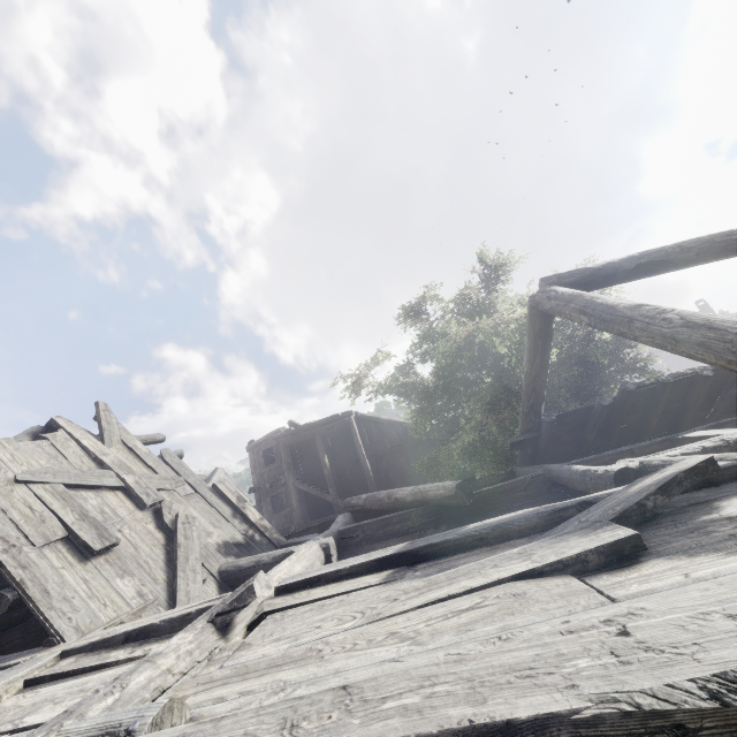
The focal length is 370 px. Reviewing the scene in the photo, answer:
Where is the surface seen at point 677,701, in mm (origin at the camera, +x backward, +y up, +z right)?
(-955, -864, 801)

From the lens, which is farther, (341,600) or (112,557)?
(112,557)

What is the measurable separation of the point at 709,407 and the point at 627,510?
28.9 feet

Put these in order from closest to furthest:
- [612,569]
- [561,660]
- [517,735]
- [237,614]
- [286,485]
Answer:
[517,735]
[561,660]
[612,569]
[237,614]
[286,485]

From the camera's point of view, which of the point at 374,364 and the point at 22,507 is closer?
the point at 22,507

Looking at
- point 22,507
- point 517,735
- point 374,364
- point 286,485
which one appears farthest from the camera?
point 286,485

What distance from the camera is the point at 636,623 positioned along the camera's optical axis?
4.25 feet

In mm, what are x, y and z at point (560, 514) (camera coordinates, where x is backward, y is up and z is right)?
(-3266, -1291, 1699)

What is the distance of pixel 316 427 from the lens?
897 inches

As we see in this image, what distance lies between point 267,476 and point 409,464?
8.77 meters

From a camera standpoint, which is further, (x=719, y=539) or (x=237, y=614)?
(x=237, y=614)

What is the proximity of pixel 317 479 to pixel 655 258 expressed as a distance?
21.6m

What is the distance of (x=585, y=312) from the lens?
485 cm

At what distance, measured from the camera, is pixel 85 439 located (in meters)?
6.54

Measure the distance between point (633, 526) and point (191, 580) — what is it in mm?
5379

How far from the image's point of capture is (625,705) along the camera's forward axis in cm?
97

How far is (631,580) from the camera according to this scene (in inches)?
71.5

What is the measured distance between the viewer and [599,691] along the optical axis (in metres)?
1.02

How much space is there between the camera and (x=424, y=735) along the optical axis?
0.99 metres

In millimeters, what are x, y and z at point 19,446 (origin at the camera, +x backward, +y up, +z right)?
(-5586, -1178, -5298)

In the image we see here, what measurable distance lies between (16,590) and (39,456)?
2383mm

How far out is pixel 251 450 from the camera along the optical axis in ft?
75.8

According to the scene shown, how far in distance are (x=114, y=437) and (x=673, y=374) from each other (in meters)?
11.5
